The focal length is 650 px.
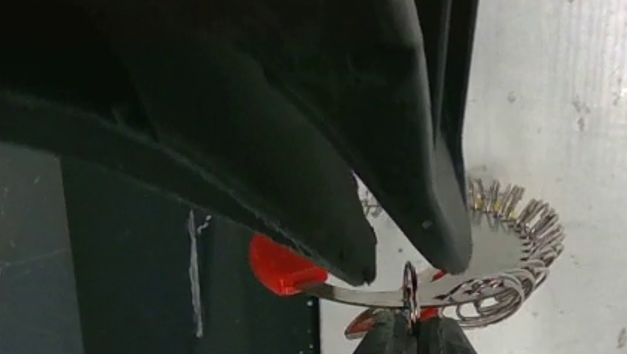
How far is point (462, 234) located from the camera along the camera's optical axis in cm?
13.5

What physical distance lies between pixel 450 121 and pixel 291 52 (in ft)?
0.216

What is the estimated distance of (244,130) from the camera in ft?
0.376

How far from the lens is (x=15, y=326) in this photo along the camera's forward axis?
1.296 feet

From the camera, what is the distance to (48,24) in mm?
82

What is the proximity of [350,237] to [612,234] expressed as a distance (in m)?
0.201

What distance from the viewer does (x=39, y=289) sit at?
0.387 m

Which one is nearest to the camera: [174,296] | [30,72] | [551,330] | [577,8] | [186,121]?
[30,72]

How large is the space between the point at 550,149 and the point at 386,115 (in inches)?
9.08

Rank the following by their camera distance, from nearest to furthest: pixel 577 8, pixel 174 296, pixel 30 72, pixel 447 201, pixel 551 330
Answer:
pixel 30 72
pixel 447 201
pixel 577 8
pixel 551 330
pixel 174 296

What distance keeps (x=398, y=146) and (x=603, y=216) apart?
0.770 feet

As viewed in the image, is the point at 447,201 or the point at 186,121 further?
the point at 447,201

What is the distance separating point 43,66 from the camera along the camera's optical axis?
80 mm

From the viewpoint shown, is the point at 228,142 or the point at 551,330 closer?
the point at 228,142

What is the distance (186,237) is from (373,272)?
0.717 ft

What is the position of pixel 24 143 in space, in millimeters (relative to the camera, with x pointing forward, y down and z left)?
(96, -4, 38)

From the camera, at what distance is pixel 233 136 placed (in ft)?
0.362

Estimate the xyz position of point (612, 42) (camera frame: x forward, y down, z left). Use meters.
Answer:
(0.282, -0.062, -0.136)

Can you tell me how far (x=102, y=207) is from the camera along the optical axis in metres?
0.367

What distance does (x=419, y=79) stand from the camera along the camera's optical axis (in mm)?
85

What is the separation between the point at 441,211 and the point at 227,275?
0.250m

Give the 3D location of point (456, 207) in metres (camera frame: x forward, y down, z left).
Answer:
(0.132, 0.006, -0.030)

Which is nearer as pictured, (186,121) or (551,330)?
(186,121)
